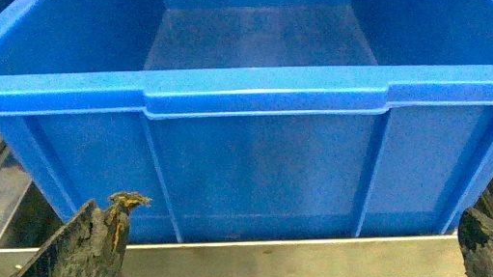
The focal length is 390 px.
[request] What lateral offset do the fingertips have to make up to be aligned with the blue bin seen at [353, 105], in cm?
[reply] 3.6cm to the right
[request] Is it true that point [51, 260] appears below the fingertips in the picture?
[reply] Yes
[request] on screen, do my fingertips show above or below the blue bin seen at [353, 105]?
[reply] Below
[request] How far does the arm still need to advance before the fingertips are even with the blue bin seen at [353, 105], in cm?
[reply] Roughly 9.0cm
